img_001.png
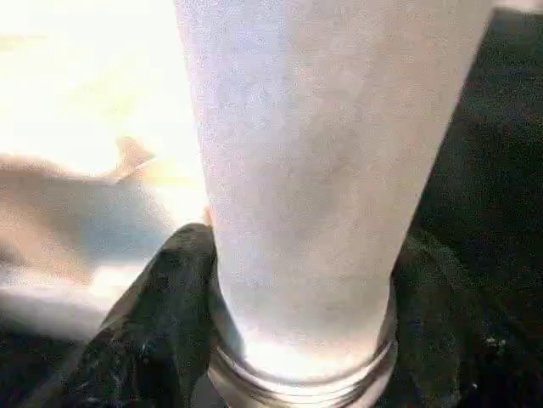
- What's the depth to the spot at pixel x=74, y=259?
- About 0.137 m
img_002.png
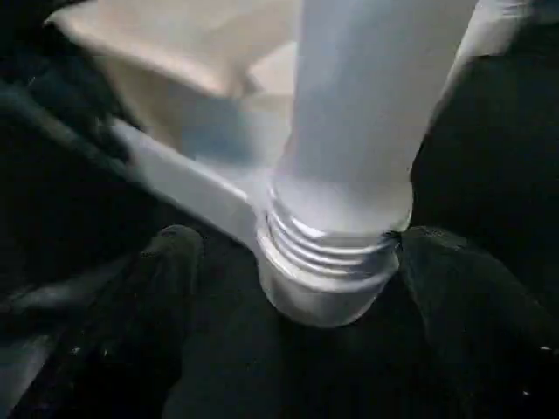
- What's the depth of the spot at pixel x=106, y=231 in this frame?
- About 0.171 m
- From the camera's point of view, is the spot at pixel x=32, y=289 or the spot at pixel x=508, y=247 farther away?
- The spot at pixel x=508, y=247
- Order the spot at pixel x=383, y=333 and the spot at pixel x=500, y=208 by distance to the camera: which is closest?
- The spot at pixel x=383, y=333
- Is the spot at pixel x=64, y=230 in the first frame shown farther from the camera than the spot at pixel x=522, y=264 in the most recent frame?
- Nope
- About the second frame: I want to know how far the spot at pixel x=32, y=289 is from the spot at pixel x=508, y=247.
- About 0.225 m
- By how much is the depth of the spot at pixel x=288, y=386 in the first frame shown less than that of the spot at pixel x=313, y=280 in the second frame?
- 0.028 m
